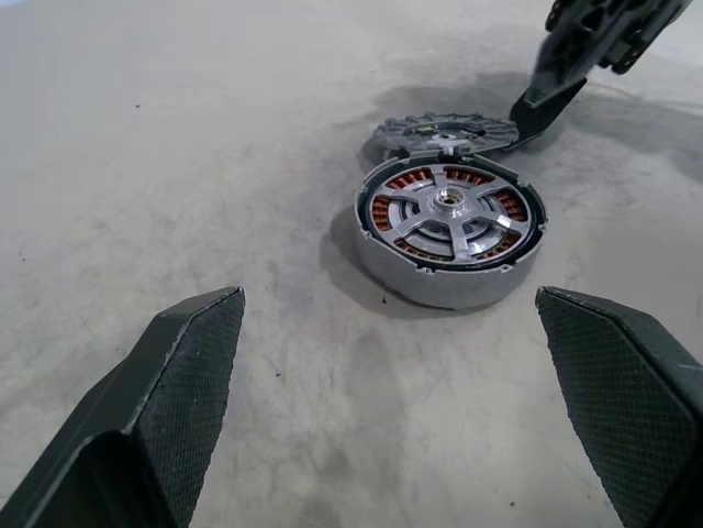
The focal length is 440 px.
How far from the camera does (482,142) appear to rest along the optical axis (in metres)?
0.258

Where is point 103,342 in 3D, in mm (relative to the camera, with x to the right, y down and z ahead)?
(-111, 34, 189)

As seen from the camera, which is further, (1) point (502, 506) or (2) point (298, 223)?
(2) point (298, 223)

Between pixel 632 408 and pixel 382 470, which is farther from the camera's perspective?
pixel 382 470

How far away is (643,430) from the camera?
66mm

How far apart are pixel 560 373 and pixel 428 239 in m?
0.111

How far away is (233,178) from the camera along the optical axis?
0.272 m

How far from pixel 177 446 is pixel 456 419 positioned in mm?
118

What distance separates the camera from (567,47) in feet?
0.717

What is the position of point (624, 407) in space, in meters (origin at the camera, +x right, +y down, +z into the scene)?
(0.045, 0.023, 0.070)

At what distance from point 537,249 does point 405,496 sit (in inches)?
4.47

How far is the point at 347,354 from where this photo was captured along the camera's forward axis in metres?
0.183

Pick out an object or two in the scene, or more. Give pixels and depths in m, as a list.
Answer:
- housing [449,226]: 0.200 m

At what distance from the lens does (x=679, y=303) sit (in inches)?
7.57

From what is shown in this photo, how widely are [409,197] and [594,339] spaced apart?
5.72 inches

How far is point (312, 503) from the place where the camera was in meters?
0.143

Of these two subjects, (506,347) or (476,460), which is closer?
(476,460)

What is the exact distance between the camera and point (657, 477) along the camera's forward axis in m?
0.063
